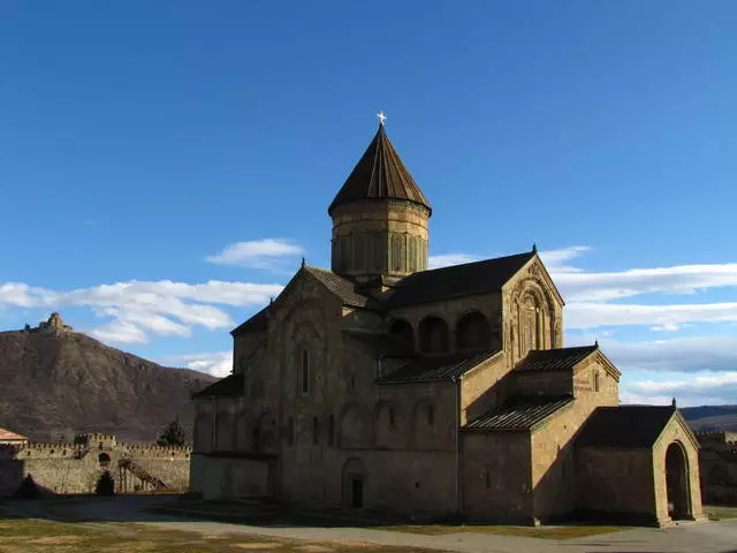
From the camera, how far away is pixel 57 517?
108 ft

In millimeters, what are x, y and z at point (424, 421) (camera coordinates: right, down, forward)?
(2297, 5943, 32469)

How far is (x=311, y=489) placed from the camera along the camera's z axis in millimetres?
36312

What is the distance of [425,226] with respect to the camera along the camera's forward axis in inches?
1693

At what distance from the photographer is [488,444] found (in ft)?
99.2

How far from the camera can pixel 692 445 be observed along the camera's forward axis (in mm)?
32344

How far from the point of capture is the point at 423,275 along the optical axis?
39906 millimetres

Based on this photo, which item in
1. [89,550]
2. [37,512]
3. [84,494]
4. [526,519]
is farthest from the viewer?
[84,494]

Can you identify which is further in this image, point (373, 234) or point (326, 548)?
point (373, 234)

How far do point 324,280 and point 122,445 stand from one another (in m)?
22.1

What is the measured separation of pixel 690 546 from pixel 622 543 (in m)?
1.95

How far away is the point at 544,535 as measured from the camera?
2614 cm

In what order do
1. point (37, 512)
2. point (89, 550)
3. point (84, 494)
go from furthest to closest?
point (84, 494) → point (37, 512) → point (89, 550)

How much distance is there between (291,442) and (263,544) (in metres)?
13.5

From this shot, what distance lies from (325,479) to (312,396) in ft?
12.7

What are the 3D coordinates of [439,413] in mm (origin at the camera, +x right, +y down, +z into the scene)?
(2862, 5515, 31906)

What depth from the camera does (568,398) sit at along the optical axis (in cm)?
3162

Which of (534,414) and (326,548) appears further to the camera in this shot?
(534,414)

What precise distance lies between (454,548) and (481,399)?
9.89m

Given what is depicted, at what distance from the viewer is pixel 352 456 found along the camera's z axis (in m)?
34.9

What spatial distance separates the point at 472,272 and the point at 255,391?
12705 millimetres

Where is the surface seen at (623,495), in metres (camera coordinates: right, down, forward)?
(9.61, 8.26, 29.73)
